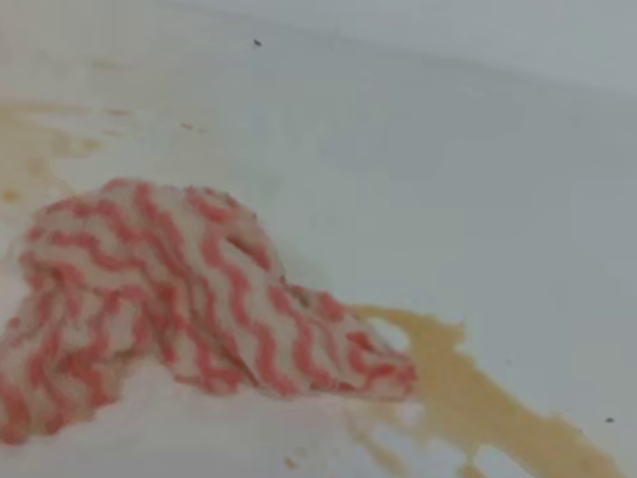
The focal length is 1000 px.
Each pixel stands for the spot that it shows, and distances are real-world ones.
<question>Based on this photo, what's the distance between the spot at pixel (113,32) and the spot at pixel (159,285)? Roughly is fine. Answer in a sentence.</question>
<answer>That's roughly 244 mm.</answer>
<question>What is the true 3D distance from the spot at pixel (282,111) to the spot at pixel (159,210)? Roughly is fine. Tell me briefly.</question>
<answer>Around 183 mm.</answer>
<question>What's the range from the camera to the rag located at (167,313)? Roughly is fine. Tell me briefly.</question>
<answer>About 352 mm from the camera.</answer>
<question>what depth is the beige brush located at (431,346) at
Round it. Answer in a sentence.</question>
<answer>There isn't a beige brush in this view.</answer>
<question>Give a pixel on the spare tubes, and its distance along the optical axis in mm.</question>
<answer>I'd need a view that shows the spare tubes, and this one doesn't.</answer>
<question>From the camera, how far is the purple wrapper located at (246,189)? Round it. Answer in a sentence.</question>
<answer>I can't tell, because I don't see any purple wrapper.</answer>
